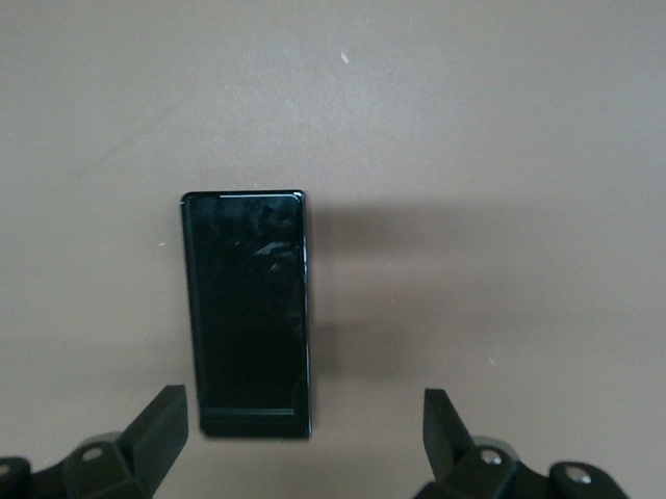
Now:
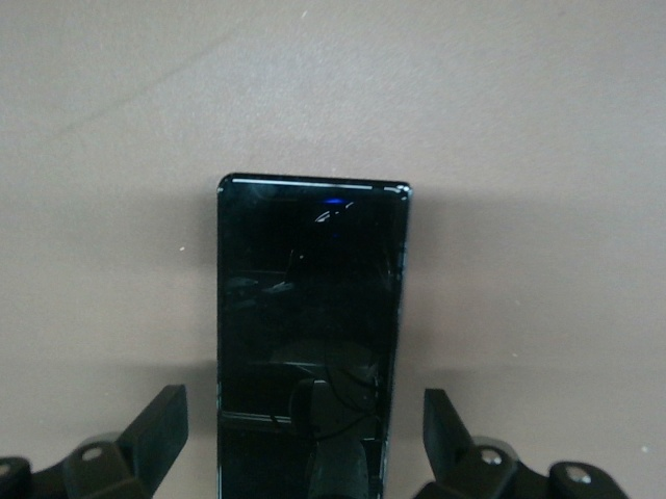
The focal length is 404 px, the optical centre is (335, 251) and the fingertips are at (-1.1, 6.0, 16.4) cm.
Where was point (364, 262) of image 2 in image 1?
[285, 254]
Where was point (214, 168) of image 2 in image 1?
[178, 190]
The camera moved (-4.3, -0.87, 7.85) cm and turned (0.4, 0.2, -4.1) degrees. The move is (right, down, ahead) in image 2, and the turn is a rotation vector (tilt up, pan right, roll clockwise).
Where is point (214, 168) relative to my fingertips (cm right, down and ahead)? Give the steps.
Match in image 1: (178, 190)
Lens distortion: small
With the camera's turn undone = (178, 190) rotated by (-0.4, -0.2, 4.1) degrees = (181, 182)
Shift in x = 181 - 214 = -33 px
Pixels from centre = 181 - 335 = -154 px
Depth = (focal length · move right - pixels from centre · move ahead) / shift = (404 · (-4.3) - (-154) · 7.85) / (-33) = (-1737.2 - (-1208.9)) / (-33) = -528.3 / (-33) = 16.0 cm
Right of the camera = (x - centre x) · depth / focal length = (214 - 335) · 16.0 / 404 = -4.8 cm
Down from the camera = (y - centre y) · depth / focal length = (168 - 251) · 16.0 / 404 = -3.3 cm
From the fingertips = (right, down, depth) - fingertips = (-4.8, -3.3, 16.0) - (-1.1, 6.0, 16.4) = (-3.7, -9.3, -0.4) cm
Is that point where the fingertips would close? no
